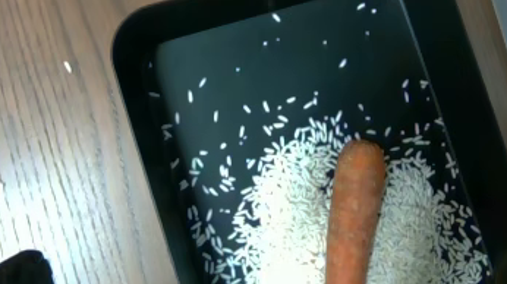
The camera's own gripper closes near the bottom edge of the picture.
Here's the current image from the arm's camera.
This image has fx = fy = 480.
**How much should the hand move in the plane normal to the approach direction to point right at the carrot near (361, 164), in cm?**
You'd move 4.9 cm right and 7.1 cm down.

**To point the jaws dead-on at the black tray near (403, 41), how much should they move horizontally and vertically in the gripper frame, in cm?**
Move 8.3 cm right and 2.2 cm down.

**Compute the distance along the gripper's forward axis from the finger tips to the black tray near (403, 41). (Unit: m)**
Close to 0.213 m.

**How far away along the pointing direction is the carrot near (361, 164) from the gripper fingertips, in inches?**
5.8 in along the approach axis.

